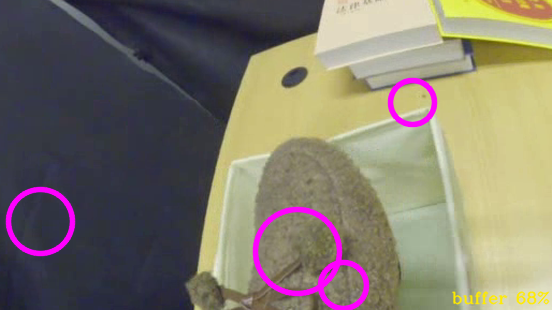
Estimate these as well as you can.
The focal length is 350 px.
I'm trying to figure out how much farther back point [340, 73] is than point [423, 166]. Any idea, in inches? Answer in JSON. {"result_in": 12.4}
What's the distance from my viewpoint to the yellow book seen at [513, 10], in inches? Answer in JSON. {"result_in": 15.1}
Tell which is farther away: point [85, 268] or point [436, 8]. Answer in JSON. {"result": "point [85, 268]"}
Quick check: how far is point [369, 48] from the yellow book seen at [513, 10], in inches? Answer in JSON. {"result_in": 8.8}
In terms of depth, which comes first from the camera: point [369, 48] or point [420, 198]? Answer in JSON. {"result": "point [420, 198]"}
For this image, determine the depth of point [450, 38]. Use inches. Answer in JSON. {"result_in": 16.0}
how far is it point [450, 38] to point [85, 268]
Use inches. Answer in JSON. {"result_in": 36.0}
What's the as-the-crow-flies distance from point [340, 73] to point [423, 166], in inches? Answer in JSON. {"result_in": 14.3}
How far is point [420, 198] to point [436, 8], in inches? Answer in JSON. {"result_in": 12.4}
